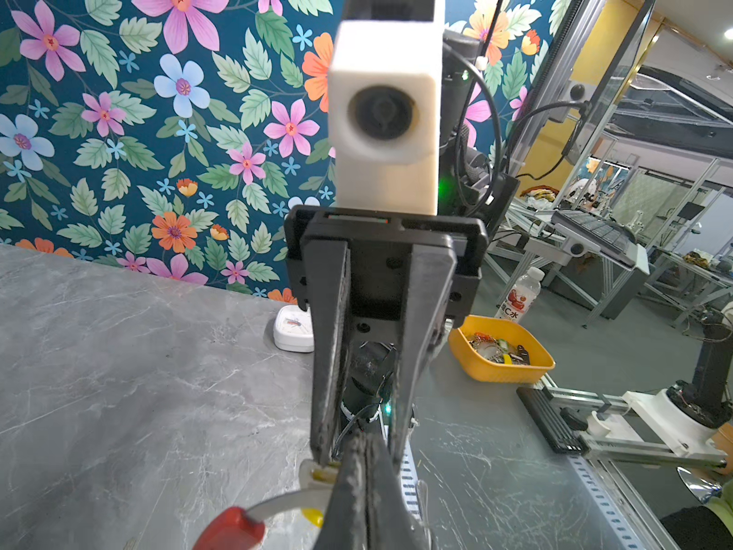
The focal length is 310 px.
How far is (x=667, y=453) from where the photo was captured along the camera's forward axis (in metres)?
0.671

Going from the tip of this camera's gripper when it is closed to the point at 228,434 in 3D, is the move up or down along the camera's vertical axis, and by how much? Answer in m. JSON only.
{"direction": "down", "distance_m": 0.155}

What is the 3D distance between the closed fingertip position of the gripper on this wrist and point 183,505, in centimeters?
37.8

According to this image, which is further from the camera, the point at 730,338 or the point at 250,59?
the point at 730,338

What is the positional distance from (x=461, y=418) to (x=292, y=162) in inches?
22.74

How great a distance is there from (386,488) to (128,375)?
520mm

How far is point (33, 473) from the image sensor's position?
1.068 feet

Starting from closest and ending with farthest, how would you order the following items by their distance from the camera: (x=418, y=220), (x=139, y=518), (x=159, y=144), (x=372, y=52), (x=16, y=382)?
1. (x=372, y=52)
2. (x=418, y=220)
3. (x=139, y=518)
4. (x=16, y=382)
5. (x=159, y=144)

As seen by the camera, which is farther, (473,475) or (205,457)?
(473,475)

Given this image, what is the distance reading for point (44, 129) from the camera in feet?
1.806

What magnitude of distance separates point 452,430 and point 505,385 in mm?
223

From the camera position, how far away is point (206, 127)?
58.3 cm

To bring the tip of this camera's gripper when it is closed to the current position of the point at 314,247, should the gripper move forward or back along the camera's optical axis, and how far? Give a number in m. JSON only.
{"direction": "forward", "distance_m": 0.051}

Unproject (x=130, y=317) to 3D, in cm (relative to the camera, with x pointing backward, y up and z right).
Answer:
(-52.8, -6.8, -40.2)

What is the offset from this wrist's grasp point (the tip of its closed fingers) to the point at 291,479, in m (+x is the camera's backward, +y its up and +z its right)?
(-0.311, -0.200, -0.099)

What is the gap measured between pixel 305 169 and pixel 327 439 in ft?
1.942

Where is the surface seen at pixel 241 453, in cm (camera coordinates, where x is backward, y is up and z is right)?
(-41.1, -22.4, -16.8)

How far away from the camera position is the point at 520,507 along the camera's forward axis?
47.3 cm

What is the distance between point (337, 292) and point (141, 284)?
2.072 ft

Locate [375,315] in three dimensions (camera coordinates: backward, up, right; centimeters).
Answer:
(-17.0, -2.1, 0.5)

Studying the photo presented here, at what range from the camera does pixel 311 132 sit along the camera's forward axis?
0.606m

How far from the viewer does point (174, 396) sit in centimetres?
44.3

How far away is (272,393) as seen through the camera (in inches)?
19.71

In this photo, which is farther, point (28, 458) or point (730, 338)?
point (730, 338)

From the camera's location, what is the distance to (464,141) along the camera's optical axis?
0.761 ft

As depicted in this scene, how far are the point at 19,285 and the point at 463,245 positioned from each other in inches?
28.10

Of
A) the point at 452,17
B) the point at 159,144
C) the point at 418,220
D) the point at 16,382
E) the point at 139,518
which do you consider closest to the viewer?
the point at 418,220
